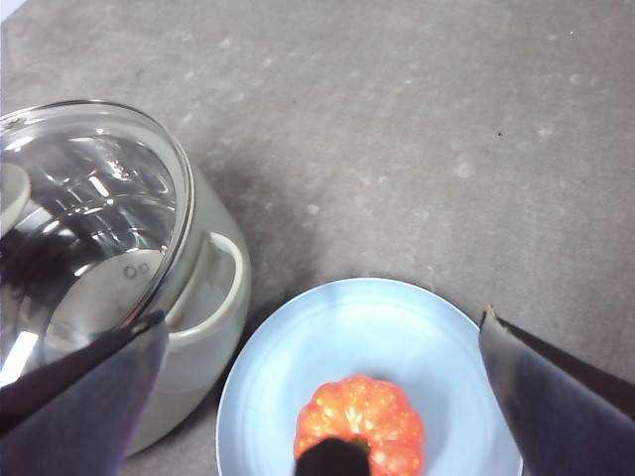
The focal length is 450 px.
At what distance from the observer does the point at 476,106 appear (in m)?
0.457

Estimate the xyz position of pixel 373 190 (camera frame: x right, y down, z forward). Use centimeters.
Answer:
(4.5, -4.3, 42.2)

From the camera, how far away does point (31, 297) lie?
0.375 metres

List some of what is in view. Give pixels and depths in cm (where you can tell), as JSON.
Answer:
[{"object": "blue plate", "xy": [348, 326], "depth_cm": 35.2}, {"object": "dark grey table", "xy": [416, 119], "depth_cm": 46.2}, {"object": "pumpkin", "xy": [362, 420], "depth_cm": 26.1}, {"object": "steamer", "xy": [203, 326], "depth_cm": 24.1}, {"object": "glass lid", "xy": [79, 218]}]

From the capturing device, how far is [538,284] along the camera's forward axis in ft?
1.138

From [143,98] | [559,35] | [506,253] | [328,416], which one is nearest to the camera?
[328,416]

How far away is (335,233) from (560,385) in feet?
1.029

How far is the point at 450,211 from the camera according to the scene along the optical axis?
39.5 centimetres

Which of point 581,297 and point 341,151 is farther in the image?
point 341,151

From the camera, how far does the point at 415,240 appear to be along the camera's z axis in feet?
1.266

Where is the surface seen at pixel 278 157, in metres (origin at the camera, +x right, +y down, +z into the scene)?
(-0.049, -0.083, 0.466)

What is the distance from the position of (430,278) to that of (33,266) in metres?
0.331

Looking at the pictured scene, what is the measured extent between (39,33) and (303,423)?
74.2 centimetres

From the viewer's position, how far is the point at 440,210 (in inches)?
15.66

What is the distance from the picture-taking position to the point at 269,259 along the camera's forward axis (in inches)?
15.77

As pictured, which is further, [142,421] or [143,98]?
[143,98]

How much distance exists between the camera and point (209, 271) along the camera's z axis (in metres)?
0.277

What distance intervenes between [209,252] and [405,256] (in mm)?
173
